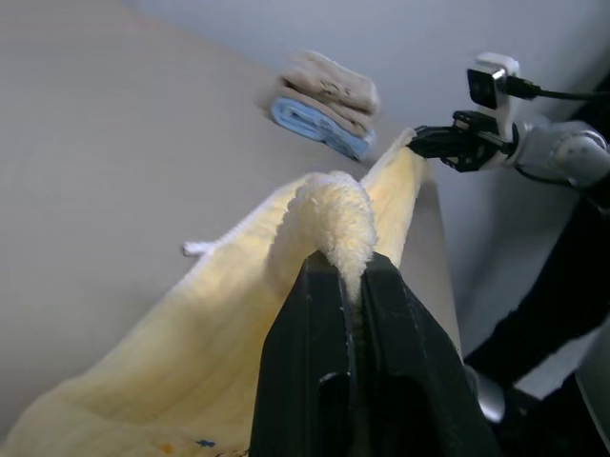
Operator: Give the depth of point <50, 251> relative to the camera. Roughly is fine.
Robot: 23 centimeters.
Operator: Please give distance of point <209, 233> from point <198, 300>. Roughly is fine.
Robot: 8 centimeters.
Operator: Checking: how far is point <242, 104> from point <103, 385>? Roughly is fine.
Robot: 48 centimeters.
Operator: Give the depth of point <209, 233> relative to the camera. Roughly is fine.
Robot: 30 centimeters.
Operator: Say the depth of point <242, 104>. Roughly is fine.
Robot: 57 centimeters.
